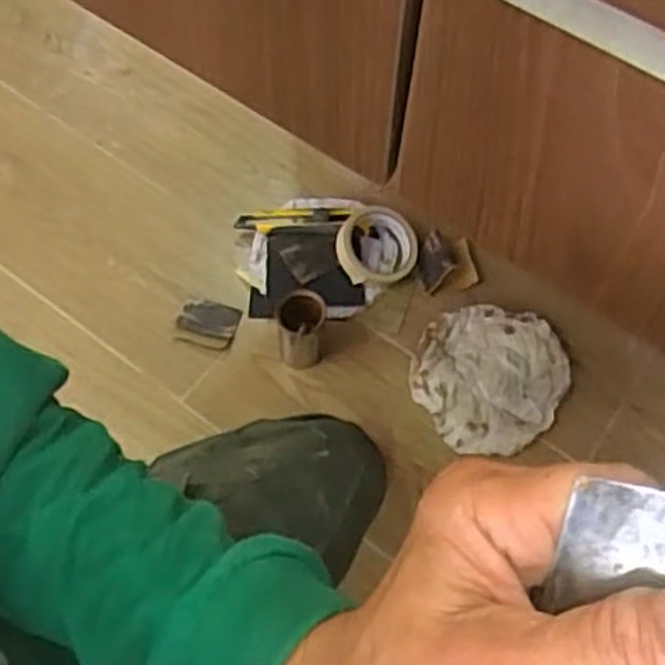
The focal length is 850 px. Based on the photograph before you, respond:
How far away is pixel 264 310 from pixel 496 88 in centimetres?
75.5

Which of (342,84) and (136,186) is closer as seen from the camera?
(342,84)

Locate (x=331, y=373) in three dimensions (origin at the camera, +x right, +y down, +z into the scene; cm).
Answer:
(0.0, 4.6, 99.6)

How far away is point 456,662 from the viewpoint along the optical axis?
21.2 centimetres

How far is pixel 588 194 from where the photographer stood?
0.30 metres

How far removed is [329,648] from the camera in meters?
0.25

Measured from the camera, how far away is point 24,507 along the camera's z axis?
1.163 ft

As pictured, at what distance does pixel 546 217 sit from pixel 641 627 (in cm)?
16.9

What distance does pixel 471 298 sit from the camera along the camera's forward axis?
1044mm

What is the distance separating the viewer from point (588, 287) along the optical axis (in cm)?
34.4

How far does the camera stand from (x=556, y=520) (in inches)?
8.88

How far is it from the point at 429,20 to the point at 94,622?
252 mm

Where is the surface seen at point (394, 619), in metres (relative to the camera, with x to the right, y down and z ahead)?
(0.017, 0.074, 0.231)

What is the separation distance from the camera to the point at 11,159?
1147 mm

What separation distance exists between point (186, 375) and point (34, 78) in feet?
1.76

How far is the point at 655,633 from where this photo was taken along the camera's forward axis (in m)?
0.20

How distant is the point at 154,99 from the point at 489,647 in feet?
3.66

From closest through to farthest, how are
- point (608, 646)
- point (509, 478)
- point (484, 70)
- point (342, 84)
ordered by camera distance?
point (608, 646) → point (509, 478) → point (484, 70) → point (342, 84)

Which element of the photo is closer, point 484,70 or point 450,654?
point 450,654

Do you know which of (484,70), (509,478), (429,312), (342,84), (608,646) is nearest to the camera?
(608,646)

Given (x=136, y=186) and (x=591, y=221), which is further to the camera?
(x=136, y=186)

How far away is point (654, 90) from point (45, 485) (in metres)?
0.27

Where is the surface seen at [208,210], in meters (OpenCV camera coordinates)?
(-0.160, -0.160, 1.109)
